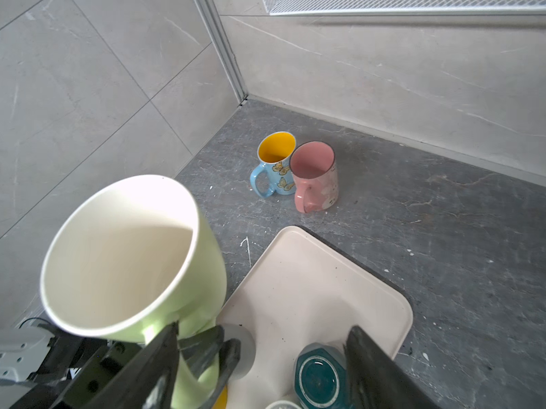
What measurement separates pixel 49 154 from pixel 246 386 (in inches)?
25.60

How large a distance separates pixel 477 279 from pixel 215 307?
0.424 metres

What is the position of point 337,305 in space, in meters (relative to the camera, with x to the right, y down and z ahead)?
(0.112, 0.166, 0.407)

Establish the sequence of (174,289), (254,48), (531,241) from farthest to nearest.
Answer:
(254,48), (531,241), (174,289)

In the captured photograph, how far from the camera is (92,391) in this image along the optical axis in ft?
0.477

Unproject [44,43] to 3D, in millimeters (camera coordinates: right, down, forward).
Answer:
(-474, -311, 456)

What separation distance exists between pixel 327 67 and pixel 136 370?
63.0 centimetres

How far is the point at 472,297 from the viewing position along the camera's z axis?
0.363 metres

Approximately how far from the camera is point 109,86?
56.4 cm

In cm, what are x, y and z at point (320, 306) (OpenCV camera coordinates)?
(8.4, 17.1, 41.4)

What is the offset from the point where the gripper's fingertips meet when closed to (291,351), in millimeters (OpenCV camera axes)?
(33, 184, 298)

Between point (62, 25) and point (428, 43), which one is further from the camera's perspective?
point (62, 25)

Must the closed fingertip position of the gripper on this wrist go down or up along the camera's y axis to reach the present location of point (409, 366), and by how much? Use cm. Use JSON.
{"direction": "down", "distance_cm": 17.1}

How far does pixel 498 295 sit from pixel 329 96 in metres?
0.510

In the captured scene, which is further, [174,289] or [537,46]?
[537,46]

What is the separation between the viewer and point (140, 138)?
26.21 inches

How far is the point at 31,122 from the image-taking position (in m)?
0.487

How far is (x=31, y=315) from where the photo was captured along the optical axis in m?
0.631

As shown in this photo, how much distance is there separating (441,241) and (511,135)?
0.212 m

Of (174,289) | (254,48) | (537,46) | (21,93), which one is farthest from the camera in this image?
(254,48)

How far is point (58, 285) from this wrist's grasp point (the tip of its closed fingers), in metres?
0.112

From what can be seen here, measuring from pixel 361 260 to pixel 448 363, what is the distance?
17.3 centimetres

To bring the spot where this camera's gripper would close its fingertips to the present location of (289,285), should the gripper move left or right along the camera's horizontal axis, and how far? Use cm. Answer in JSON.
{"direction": "right", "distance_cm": 3.5}

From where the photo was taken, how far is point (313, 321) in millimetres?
406

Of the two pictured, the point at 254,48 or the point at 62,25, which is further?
the point at 254,48

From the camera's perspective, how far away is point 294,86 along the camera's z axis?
2.224ft

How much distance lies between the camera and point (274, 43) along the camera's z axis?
23.92 inches
